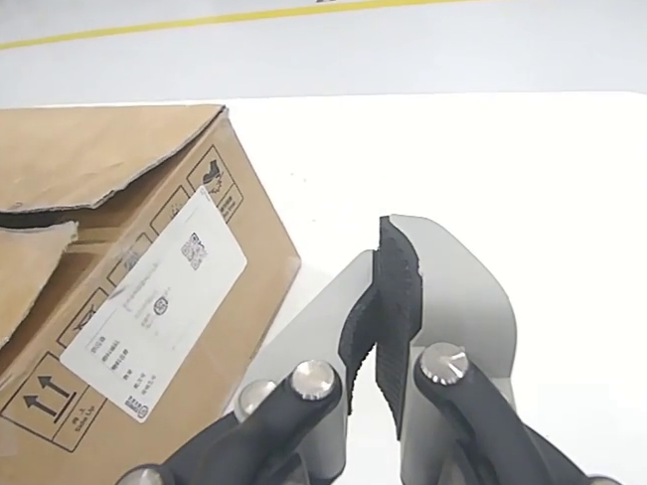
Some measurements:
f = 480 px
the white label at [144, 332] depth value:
270 millimetres
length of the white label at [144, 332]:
123 millimetres
